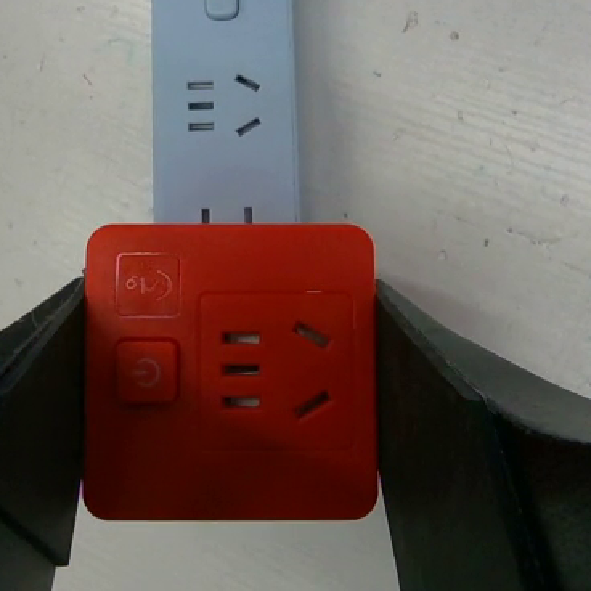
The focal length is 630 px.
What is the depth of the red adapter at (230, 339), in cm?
12.4
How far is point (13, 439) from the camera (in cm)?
8.9
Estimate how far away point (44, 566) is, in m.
0.104
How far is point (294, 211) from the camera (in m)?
0.179
